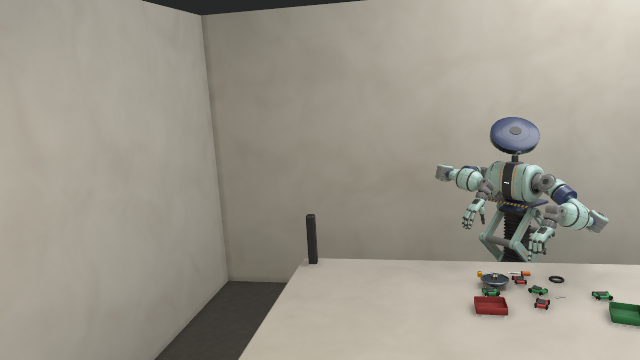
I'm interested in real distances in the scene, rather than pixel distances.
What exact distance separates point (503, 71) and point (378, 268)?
1887 millimetres

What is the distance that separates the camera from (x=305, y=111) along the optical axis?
12.919 ft

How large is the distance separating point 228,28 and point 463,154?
83.35 inches

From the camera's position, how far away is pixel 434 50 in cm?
363.9

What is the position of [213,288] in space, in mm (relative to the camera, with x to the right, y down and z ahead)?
(-899, 916, 4109)

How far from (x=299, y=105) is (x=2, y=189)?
90.64 inches

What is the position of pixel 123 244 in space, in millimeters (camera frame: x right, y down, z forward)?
(-1169, 384, 2895)

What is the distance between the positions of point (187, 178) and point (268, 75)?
1.050m

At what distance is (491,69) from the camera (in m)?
3.586

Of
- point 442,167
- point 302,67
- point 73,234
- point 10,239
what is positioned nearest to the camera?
point 10,239

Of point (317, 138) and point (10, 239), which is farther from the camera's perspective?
point (317, 138)

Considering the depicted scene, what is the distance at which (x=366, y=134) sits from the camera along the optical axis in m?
3.876

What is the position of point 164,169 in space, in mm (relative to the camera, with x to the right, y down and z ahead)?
(-1075, -73, 3363)

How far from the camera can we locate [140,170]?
307.9 centimetres

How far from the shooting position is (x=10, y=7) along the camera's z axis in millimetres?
2125

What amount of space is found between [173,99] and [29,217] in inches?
59.51

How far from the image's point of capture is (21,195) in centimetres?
216.9

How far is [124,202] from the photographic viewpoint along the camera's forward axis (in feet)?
9.550

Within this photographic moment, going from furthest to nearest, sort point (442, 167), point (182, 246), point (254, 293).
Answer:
point (254, 293)
point (182, 246)
point (442, 167)

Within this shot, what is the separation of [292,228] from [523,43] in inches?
90.71

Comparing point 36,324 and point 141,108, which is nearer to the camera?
point 36,324

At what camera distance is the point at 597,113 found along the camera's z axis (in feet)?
11.495

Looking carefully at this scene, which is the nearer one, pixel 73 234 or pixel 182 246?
pixel 73 234
